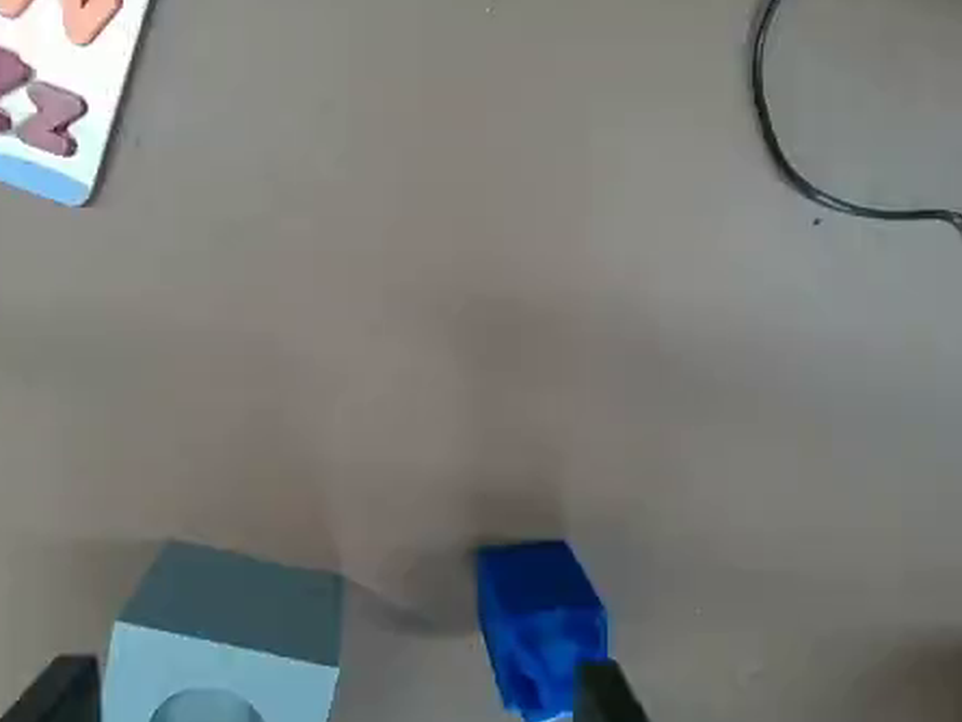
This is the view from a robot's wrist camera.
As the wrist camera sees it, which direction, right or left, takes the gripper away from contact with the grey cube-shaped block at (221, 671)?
Right.
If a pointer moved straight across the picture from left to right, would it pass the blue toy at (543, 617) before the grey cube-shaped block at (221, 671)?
No.
